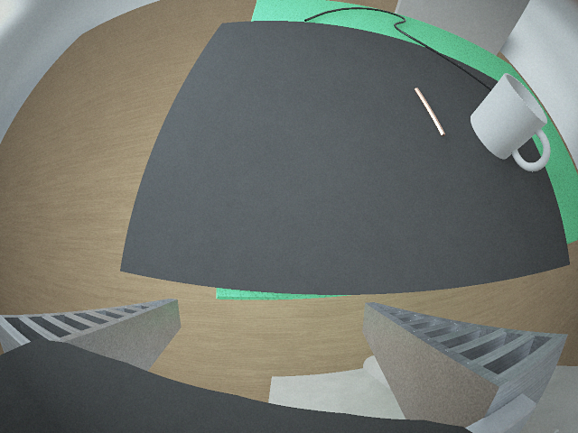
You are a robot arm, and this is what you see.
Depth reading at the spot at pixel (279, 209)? 0.155 m.
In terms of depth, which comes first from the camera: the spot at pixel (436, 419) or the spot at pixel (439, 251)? The spot at pixel (436, 419).
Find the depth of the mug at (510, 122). 0.144 m.
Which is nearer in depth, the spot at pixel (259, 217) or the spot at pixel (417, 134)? The spot at pixel (259, 217).
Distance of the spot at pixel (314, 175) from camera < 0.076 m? No.
